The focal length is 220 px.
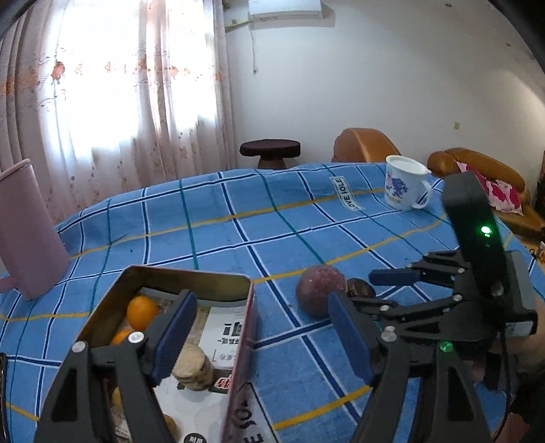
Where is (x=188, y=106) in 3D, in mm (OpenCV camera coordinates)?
(-681, -977, 1547)

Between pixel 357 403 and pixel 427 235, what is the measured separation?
0.316 m

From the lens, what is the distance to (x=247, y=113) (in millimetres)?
2307

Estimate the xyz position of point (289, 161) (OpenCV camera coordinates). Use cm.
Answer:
(20.2, -68.7, 244.5)

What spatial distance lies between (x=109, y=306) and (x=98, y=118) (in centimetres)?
112.2

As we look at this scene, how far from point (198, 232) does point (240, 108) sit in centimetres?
237.2

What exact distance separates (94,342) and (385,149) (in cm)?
150.9

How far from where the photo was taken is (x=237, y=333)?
7.00 inches

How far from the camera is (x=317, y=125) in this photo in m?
2.278

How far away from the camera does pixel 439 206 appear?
1.237 ft

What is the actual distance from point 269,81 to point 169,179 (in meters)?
1.632

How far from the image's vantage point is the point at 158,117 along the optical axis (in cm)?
117.0

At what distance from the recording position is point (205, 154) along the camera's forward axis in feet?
6.387

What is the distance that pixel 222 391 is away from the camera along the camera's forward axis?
129mm

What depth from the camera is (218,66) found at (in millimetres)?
1810

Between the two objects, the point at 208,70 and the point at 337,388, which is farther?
the point at 208,70

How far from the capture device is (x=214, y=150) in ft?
6.509

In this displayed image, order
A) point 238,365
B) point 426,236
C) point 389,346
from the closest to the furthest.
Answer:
point 389,346 → point 238,365 → point 426,236

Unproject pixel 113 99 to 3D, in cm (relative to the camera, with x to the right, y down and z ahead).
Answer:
(-85.3, -69.0, 81.3)

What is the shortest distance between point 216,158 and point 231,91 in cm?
89.9

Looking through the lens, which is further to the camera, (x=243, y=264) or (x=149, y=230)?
(x=149, y=230)

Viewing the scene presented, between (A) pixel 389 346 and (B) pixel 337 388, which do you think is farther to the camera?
(B) pixel 337 388

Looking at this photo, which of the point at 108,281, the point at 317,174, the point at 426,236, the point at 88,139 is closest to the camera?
the point at 108,281
